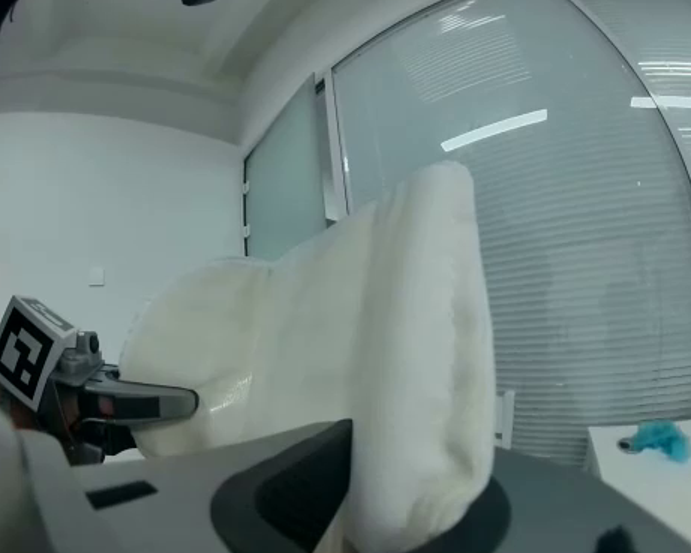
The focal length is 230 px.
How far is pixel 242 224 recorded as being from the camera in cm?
163.7

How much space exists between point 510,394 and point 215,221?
1862 mm

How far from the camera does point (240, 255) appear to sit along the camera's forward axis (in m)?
1.598

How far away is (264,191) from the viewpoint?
141.8cm

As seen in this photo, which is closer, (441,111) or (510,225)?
(510,225)

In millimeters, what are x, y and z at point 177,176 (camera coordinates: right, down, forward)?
(-1172, -736, 1372)

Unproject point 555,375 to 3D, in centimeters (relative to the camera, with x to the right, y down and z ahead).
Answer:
(53.6, 23.4, 40.6)

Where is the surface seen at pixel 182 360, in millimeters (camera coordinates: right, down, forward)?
(-187, 89, 215)

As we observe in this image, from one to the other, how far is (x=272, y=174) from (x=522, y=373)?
5.134ft

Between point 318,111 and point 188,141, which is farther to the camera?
point 188,141

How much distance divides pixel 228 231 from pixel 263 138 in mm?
708

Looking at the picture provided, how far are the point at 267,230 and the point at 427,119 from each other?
1036mm

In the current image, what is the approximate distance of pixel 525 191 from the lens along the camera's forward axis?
1.628 feet

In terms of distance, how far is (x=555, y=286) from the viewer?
435mm

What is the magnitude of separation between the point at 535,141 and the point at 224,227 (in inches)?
68.88

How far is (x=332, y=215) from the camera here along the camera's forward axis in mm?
960

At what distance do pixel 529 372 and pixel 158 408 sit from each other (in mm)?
728

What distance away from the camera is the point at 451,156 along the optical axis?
64.2 cm

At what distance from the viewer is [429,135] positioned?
2.282ft

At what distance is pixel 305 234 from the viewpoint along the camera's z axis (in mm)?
1082

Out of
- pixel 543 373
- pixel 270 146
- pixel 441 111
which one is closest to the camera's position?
pixel 543 373

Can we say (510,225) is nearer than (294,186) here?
Yes

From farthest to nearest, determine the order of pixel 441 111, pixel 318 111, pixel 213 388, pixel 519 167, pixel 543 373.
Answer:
pixel 318 111 → pixel 441 111 → pixel 519 167 → pixel 543 373 → pixel 213 388
